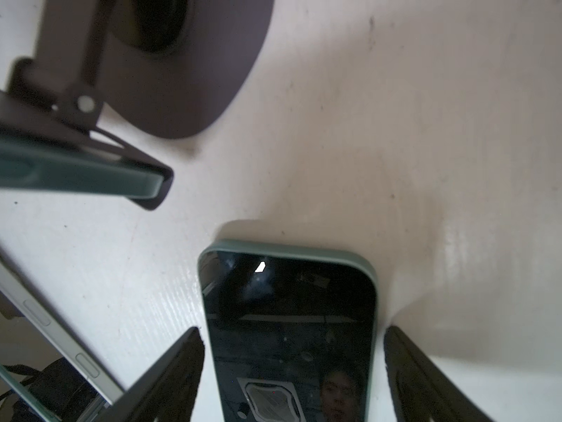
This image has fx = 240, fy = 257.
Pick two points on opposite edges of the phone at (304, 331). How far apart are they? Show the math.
True size ≈ 7.2 cm
Opposite edges: (208, 331), (374, 331)
Apparent size = 374 - 208 = 166 px
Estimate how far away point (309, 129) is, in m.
0.080
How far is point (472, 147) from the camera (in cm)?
7.2
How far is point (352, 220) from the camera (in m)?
0.086
